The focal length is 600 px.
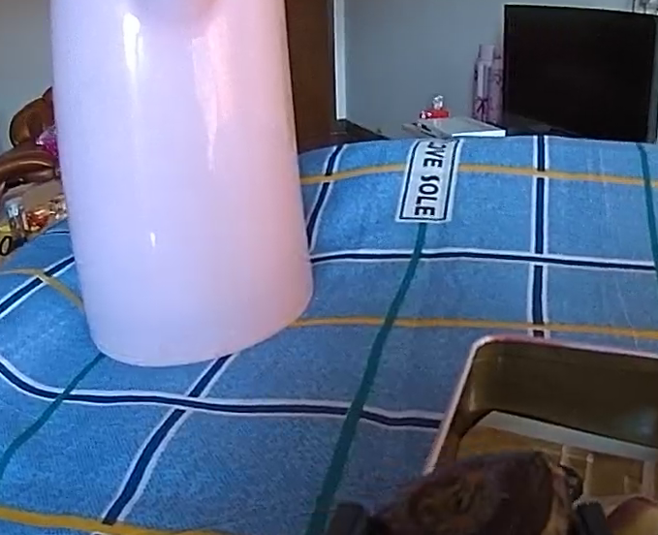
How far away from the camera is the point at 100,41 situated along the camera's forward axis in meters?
0.240

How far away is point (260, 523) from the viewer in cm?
18.7

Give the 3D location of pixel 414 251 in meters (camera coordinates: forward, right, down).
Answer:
(0.376, 0.054, -0.010)

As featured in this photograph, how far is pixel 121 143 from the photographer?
0.849 feet

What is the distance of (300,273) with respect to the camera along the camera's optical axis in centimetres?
33.5

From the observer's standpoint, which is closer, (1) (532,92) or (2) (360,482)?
(2) (360,482)

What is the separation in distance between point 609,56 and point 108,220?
1659 mm

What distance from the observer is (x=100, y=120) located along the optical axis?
256mm

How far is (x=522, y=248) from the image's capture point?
36.2cm

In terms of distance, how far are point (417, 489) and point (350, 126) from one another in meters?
4.467

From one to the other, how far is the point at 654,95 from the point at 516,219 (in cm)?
134.9

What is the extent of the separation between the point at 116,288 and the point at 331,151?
0.734ft

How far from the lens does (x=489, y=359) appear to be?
20.3 cm

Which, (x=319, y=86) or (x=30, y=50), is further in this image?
(x=319, y=86)

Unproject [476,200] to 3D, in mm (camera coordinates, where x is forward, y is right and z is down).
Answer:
(393, 98, -47)

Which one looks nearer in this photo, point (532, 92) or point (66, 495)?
point (66, 495)

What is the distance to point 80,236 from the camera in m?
0.287

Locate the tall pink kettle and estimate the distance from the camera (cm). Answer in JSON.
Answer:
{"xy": [179, 135], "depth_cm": 26.2}
